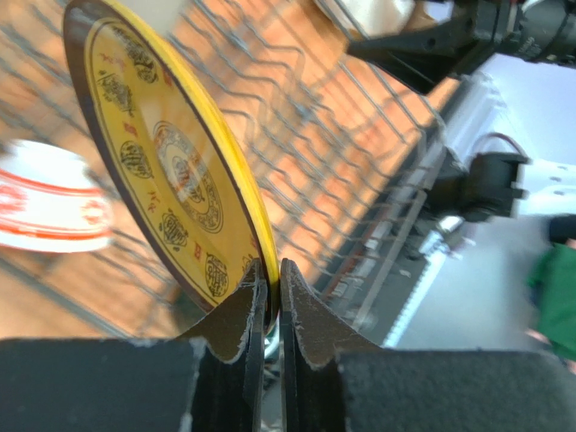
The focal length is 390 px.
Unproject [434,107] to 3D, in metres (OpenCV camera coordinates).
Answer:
(0.247, -0.184, 0.669)

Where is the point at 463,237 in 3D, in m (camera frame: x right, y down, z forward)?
(0.295, 0.036, 0.662)

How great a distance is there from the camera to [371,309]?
55.2 centimetres

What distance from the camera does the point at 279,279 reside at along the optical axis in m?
0.12

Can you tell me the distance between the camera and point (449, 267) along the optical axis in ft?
2.14

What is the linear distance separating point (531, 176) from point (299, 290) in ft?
1.64

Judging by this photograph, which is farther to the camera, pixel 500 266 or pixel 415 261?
pixel 500 266

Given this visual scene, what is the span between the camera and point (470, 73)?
0.29 metres

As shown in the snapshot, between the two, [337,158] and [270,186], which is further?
[337,158]

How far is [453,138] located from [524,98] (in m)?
0.19

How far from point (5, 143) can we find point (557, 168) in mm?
604

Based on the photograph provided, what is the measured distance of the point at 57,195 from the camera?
0.27m

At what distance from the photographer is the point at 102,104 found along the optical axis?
0.18 m

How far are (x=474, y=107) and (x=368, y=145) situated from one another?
0.29 m

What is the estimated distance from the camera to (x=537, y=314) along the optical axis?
0.76m

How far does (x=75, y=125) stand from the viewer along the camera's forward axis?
14.52 inches

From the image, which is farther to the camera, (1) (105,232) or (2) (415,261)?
(2) (415,261)

